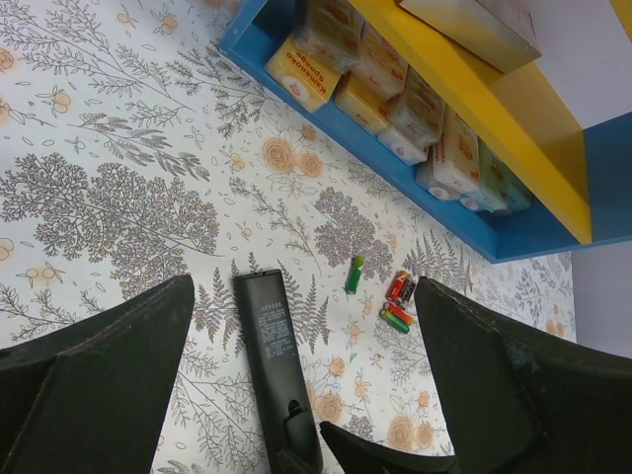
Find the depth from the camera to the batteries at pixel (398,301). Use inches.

Roughly 17.7 inches from the viewpoint.

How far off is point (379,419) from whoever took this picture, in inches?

Looks like 15.9 inches.

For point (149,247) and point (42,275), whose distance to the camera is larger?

I'd go with point (149,247).

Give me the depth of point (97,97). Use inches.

Its depth is about 11.7 inches.

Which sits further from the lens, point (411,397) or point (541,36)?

Point (541,36) lies farther out.

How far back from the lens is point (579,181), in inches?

Its depth is about 20.6 inches.

